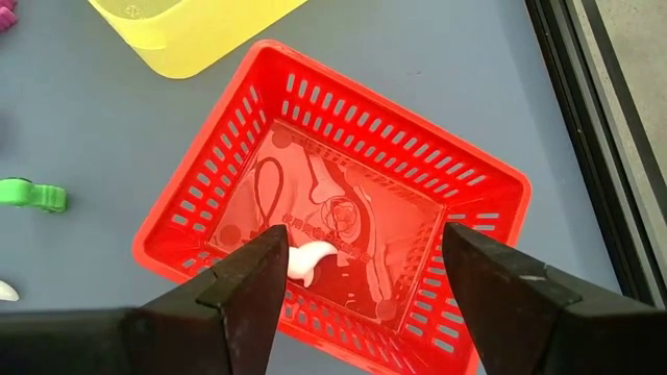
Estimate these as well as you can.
> What is the depth gap between the gripper fingertips and the red basket at 299,118, along the approach direction only, in cm? Tell me briefly.
About 10.3 cm.
> Relative to my fingertips, how far to the side is the red basket at 299,118, in cm? Tell me briefly.
For the red basket at 299,118: 3.0 cm left.
